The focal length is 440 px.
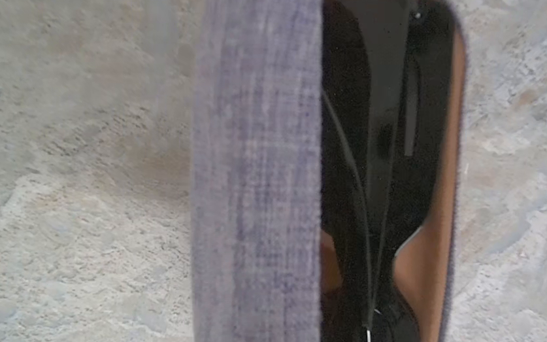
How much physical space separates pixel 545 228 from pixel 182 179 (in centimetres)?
13.3

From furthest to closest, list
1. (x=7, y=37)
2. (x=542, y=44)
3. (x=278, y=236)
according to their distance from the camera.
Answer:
(x=542, y=44)
(x=7, y=37)
(x=278, y=236)

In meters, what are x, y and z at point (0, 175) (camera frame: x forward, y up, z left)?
(0.135, -0.002, 0.083)

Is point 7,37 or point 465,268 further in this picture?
point 465,268

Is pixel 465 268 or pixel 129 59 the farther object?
pixel 465 268

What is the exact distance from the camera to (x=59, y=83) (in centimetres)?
13.4

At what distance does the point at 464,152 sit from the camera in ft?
0.50

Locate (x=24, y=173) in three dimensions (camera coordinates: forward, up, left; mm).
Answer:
(136, -1, 76)

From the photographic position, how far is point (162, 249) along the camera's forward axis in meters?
0.14

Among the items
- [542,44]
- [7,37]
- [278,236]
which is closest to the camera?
[278,236]

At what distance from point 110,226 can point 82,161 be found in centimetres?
2.1

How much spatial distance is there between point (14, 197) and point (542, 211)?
0.595ft

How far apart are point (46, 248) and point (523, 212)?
0.17m

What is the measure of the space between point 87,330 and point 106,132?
0.06 m

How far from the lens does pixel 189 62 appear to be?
5.44 inches

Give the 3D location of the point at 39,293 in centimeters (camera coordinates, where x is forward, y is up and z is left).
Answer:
(14.1, -3.8, 7.7)

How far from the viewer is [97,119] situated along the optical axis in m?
0.14

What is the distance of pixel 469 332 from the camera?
0.537 ft

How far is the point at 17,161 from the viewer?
13.5 centimetres

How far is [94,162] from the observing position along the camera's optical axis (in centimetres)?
13.8

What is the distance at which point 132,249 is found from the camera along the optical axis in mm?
143

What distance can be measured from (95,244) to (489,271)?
0.14 m
